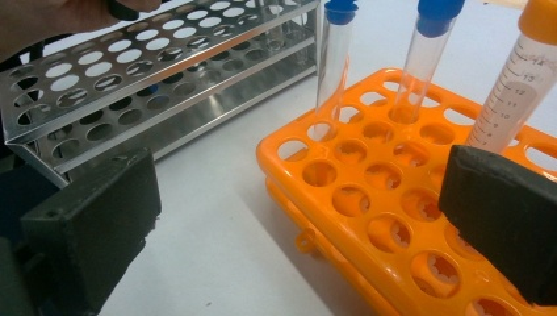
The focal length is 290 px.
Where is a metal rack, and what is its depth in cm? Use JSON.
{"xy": [124, 115], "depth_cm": 21.7}
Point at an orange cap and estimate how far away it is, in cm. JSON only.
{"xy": [539, 17], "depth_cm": 8.2}
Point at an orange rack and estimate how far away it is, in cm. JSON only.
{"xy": [355, 181], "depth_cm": 14.3}
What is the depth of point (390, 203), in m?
0.133
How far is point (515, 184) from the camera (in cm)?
6.4
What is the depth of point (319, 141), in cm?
16.6
